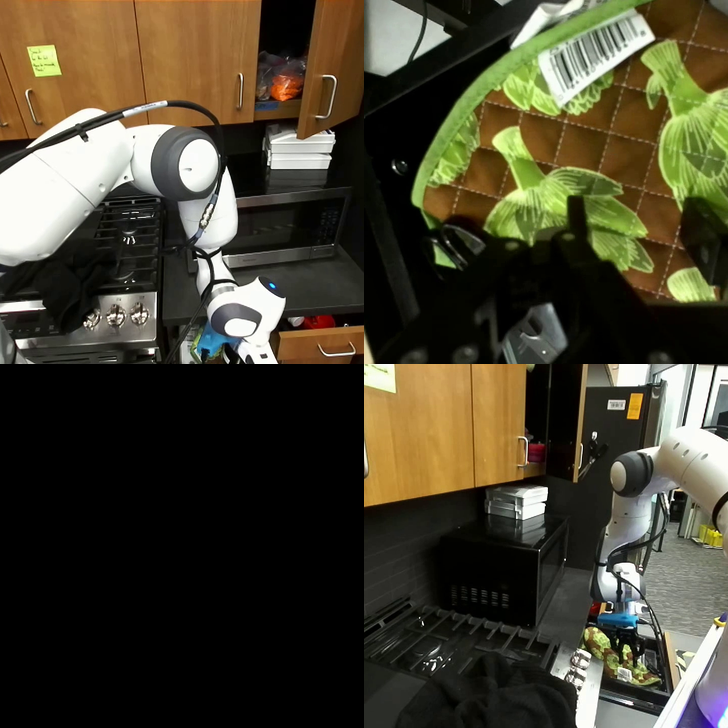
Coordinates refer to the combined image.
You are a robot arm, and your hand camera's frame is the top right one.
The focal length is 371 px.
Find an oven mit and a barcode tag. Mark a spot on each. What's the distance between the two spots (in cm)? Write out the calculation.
Oven mit: at (631, 152), depth ≈ 16.7 cm
Barcode tag: at (595, 55), depth ≈ 15.8 cm
Offset across the image ≈ 4.4 cm
Depth offset = 16.7 − 15.8 = 0.9 cm
Total distance = √(offset across the image² + depth offset²) = √(4.4² + 0.9²) = 4.5 cm
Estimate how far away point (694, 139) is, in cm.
15.8
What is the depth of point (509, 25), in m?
0.170
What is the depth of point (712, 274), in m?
0.138
